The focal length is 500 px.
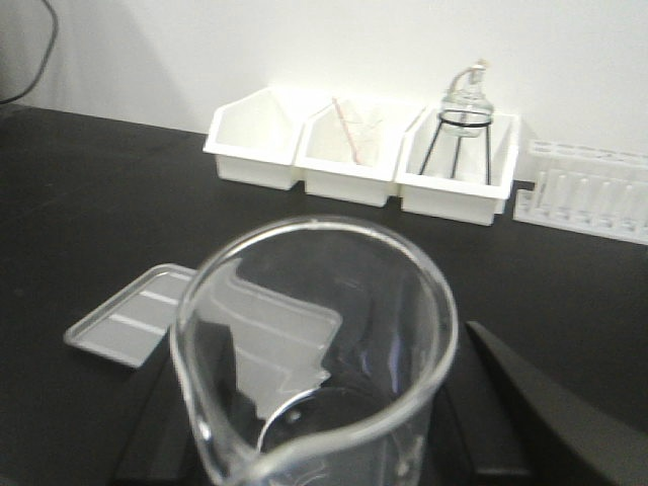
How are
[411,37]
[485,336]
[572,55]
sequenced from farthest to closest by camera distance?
[411,37]
[572,55]
[485,336]

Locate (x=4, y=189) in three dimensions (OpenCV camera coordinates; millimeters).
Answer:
(-507, -59, 801)

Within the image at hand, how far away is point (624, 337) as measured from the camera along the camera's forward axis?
513mm

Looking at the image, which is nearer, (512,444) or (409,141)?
(512,444)

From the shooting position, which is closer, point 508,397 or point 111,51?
point 508,397

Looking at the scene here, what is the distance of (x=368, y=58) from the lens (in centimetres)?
89.6

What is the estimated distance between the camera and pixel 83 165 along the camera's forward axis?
35.53 inches

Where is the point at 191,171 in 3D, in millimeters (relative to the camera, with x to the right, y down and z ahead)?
(-234, -98, 886)

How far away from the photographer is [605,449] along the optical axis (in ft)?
0.220

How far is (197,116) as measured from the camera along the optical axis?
1081mm

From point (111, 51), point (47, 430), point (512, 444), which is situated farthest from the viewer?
point (111, 51)

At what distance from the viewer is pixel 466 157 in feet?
2.834

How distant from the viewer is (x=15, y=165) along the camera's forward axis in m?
0.896

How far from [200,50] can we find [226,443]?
40.63 inches

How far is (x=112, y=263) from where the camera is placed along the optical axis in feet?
2.003

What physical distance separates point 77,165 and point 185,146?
7.96 inches

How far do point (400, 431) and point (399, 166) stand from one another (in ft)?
2.166

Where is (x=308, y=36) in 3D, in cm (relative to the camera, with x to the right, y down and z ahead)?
(-2.9, -34.8, 91.9)

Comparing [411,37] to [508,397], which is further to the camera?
[411,37]

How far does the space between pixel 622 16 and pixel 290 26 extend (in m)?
0.535

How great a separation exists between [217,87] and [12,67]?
1.825 ft

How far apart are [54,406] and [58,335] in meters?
0.094

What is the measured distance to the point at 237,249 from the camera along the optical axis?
117 mm
